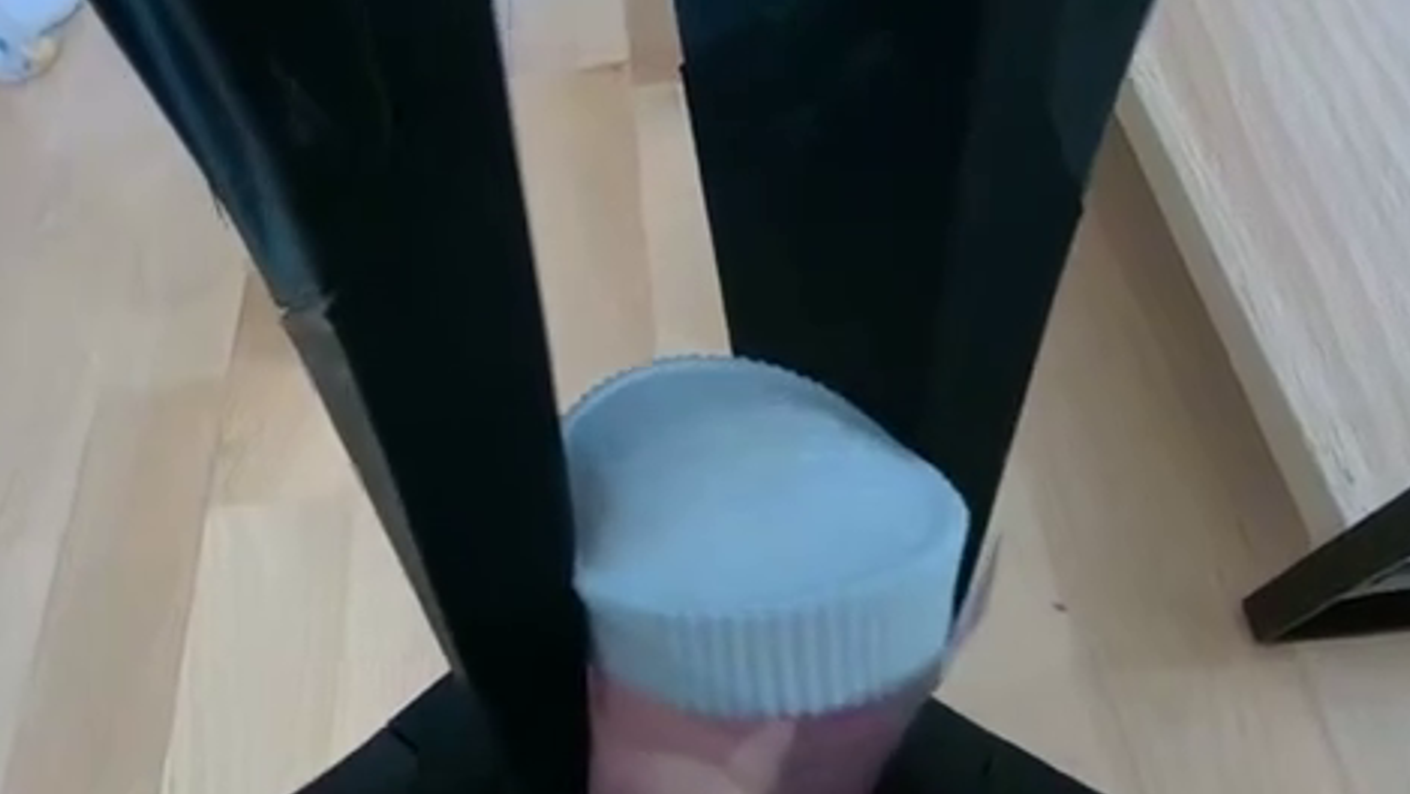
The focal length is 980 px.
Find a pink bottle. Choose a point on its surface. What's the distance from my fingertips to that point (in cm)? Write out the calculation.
Where the fingertips would meet: at (655, 654), depth ~ 11.0 cm
Pink bottle: at (774, 524), depth ~ 5.6 cm
Forward = object depth - fingertip depth = 5.6 - 11.0 = -5.4 cm
Right of the fingertips ~ 0.2 cm
Down from the fingertips ~ -1.7 cm
Distance = sqrt(forward**2 + right**2 + down**2) = sqrt((-5.4)**2 + 0.2**2 + (-1.7)**2) = 5.7 cm
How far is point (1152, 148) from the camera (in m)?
0.26
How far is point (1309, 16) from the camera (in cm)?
26.1
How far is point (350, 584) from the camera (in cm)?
28.0
